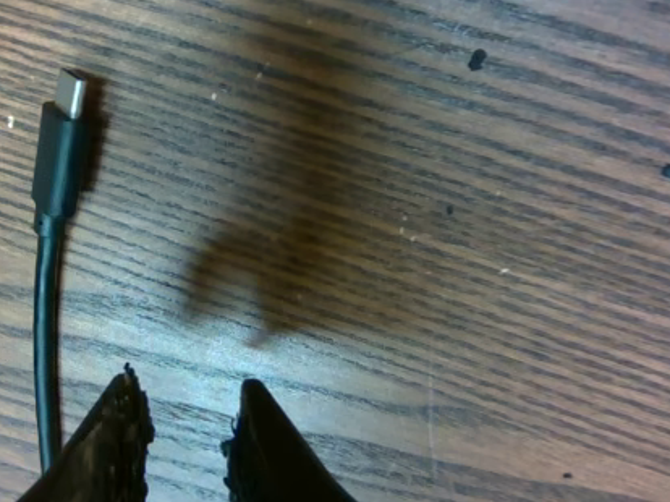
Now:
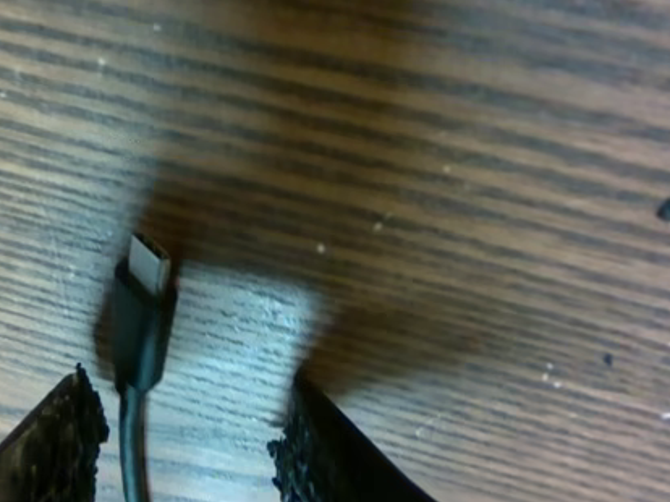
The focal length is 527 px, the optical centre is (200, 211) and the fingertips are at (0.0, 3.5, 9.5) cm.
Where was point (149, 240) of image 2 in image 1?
[72, 70]
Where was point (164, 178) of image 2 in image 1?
[92, 30]
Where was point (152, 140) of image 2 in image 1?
out of view
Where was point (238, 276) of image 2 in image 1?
[147, 126]
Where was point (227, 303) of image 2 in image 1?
[137, 153]
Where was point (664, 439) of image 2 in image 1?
[505, 298]
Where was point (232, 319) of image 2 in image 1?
[140, 170]
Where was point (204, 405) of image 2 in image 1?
[113, 268]
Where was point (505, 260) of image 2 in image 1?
[359, 109]
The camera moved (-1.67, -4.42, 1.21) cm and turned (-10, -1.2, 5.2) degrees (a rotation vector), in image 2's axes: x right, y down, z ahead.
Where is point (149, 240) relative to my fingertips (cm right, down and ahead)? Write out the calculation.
In image 1: (72, 70)
Lens distortion: small
With the camera's turn undone = (72, 70) rotated by (10, 1.2, -5.2) degrees = (59, -20)
Disparity in y = -20 − 240 = -260 px
Pixels from centre = -20 − 211 = -231 px
Depth = (focal length × move down − pixels from centre × move ahead) ÷ disparity = (527 × (-4.42) − (-231) × 1.21) ÷ (-260) = (-2329.34 − (-279.51)) ÷ (-260) = -2049.83 ÷ (-260) = 7.9 cm
Right of the camera = (x − centre x) × depth ÷ focal length = (149 − 200) × 7.9 ÷ 527 = -0.8 cm
Down from the camera = (y − centre y) × depth ÷ focal length = (240 − 211) × 7.9 ÷ 527 = 0.4 cm
Offset = (right, down, depth) − fingertips = (-0.8, 0.4, 7.9) − (0.0, 3.5, 9.5) = (-0.8, -3.1, -1.6) cm
Between the fingers? no
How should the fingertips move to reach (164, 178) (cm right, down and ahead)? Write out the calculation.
In image 1: (92, 30)
Lens distortion: small
With the camera's turn undone = (92, 30) rotated by (10, 1.2, -5.2) degrees = (74, -68)
Disparity in y = -68 − 178 = -246 px
Pixels from centre = -68 − 211 = -279 px
Depth = (focal length × move down − pixels from centre × move ahead) ÷ disparity = (527 × (-4.42) − (-279) × 1.21) ÷ (-246) = (-2329.34 − (-337.59)) ÷ (-246) = -1991.75 ÷ (-246) = 8.1 cm
Right of the camera = (x − centre x) × depth ÷ focal length = (164 − 200) × 8.1 ÷ 527 = -0.6 cm
Down from the camera = (y − centre y) × depth ÷ focal length = (178 − 211) × 8.1 ÷ 527 = -0.5 cm
Offset = (right, down, depth) − fingertips = (-0.6, -0.5, 8.1) − (0.0, 3.5, 9.5) = (-0.6, -4.0, -1.4) cm
Between the fingers? no
